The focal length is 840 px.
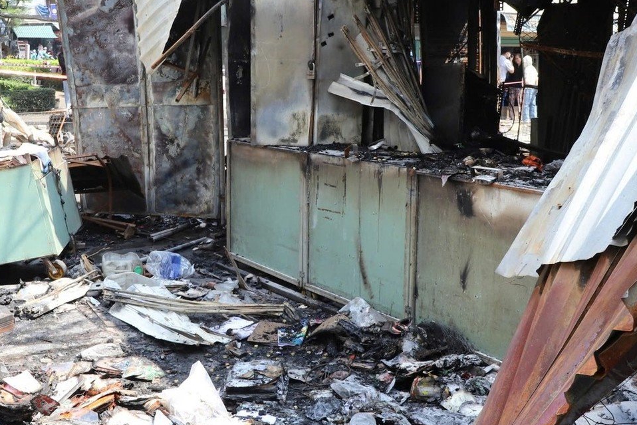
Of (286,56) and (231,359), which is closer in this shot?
(231,359)

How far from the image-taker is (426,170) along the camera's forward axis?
20.7 feet

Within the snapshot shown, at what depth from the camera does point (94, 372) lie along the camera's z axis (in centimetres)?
562

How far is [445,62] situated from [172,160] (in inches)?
140

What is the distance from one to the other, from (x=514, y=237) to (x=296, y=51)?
3078 mm

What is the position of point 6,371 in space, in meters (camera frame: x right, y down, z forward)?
(-1.99, 1.01, 5.17)

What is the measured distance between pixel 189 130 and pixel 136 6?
6.67ft

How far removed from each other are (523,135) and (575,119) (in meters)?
7.05

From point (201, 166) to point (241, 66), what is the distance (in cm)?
195

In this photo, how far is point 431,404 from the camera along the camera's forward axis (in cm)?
540

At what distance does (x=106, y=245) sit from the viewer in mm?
9412

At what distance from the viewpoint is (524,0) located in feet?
34.5

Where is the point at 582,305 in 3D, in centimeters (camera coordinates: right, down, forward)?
(89, 32, 295)

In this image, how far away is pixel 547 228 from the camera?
3.79 metres

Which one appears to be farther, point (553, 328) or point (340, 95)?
point (340, 95)

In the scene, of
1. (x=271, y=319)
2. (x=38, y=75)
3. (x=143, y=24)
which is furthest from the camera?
(x=38, y=75)

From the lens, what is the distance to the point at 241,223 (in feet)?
27.9

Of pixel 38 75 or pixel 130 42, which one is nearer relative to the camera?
pixel 130 42

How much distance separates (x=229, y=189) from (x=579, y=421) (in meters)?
4.81

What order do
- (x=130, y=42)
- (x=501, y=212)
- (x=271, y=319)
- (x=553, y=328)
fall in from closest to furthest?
(x=553, y=328), (x=501, y=212), (x=271, y=319), (x=130, y=42)

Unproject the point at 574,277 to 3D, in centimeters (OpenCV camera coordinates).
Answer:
(93, 24, 320)

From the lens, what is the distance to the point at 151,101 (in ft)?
33.1

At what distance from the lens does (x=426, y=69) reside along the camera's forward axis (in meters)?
8.63
